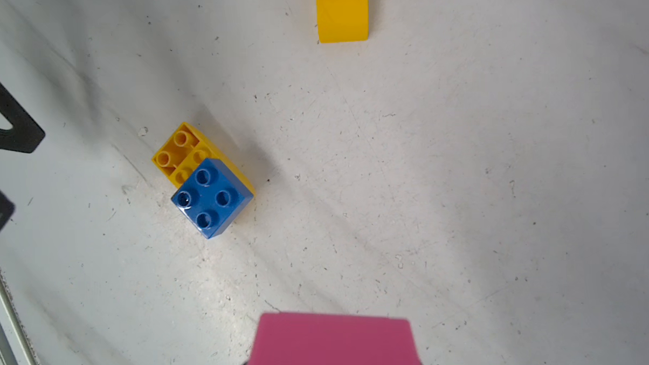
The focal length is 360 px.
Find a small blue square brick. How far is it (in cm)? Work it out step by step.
Position in the image: (211, 197)
Edge pixels: (189, 219), (234, 175)
Apparent span = sqrt((234 - 189)**2 + (219 - 175)**2) = 63 px
Physical span ~ 3.5 cm
Depth = focal length * physical span / apparent span = 360 * 3.5 / 63 = 20.0 cm
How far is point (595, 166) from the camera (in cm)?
23.0
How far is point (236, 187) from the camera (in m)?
0.210
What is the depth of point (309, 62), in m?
0.242
